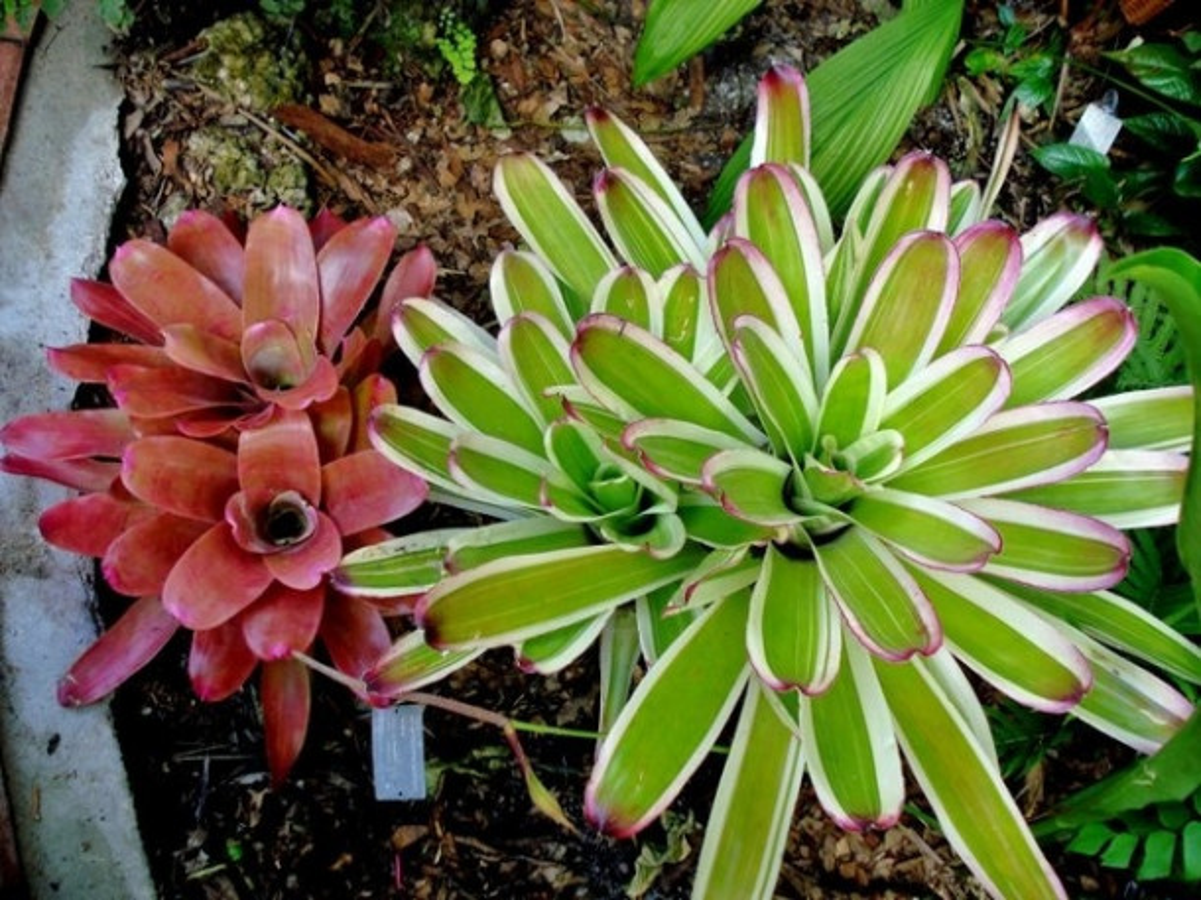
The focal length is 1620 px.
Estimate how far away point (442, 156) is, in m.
1.609
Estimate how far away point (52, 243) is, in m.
1.519
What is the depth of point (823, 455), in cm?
117.4
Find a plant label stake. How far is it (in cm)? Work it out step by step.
Location: (398, 753)
Edge pixels: (398, 706), (400, 798)
Size in the image = sqrt((400 - 398)^2 + (798 - 706)^2) = 92 px
True size: about 8.2 cm
Distance from the camera = focal length * true size / size in the image = 1620 * 8.2 / 92 = 144.4 cm
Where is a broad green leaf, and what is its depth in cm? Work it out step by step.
Location: (540, 593)
Edge pixels: (422, 621), (701, 556)
Size in the image = sqrt((701 - 422)^2 + (621 - 556)^2) = 286 px
True size: about 20.9 cm
Distance from the camera = focal length * true size / size in the image = 1620 * 20.9 / 286 = 118.4 cm
